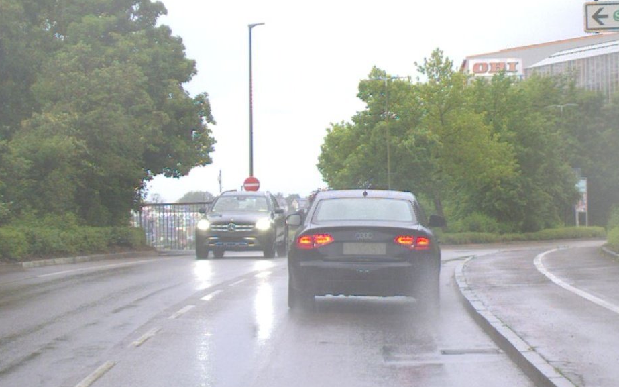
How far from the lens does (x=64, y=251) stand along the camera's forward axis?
1798 inches

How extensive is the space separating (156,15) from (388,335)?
41.4m

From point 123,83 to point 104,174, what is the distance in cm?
218

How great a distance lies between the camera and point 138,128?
54671mm

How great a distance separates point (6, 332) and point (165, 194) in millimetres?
41995

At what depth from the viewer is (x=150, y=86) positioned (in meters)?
56.2

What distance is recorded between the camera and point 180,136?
6233 centimetres

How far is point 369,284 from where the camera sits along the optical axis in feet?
83.1

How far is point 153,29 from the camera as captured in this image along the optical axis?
209 ft

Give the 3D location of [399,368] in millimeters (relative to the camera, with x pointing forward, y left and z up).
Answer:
(25353, -989, -1916)

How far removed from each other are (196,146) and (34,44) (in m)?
26.1

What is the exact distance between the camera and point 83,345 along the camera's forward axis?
66.6 ft

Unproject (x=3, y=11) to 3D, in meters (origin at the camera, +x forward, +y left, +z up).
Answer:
(36.27, 4.81, 2.85)

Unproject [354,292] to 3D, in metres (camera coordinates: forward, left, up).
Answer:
(25.41, -0.50, -1.08)

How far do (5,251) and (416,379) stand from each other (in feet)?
52.4

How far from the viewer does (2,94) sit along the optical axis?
36.2 metres

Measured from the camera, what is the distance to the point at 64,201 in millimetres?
50339
